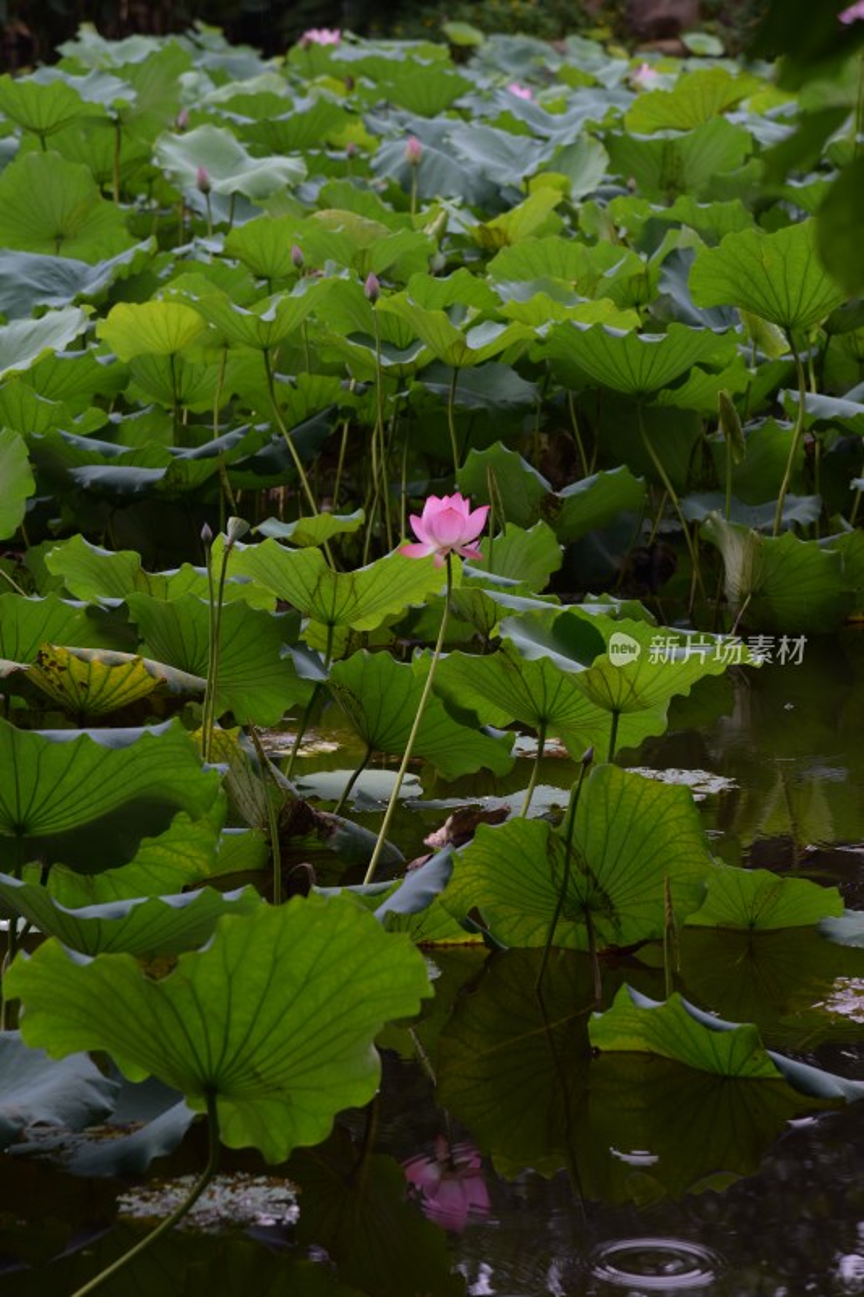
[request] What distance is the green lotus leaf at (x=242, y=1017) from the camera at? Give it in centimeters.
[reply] 296.1cm
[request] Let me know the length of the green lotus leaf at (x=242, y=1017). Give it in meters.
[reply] 0.440m
